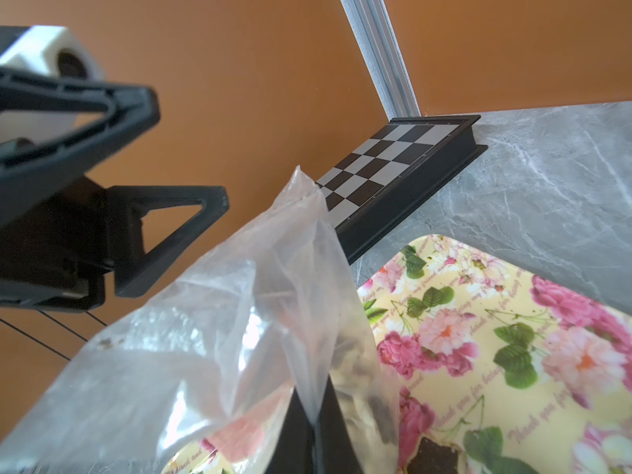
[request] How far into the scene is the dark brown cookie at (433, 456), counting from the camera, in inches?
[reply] About 5 in.
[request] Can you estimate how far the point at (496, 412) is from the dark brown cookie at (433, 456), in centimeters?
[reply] About 4 cm.
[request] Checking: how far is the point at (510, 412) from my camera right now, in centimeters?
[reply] 14 cm from the camera.
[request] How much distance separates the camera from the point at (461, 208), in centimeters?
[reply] It's roughly 26 cm from the lens.
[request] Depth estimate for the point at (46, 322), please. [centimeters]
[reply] That's 39 cm.
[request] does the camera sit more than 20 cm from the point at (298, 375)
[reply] no
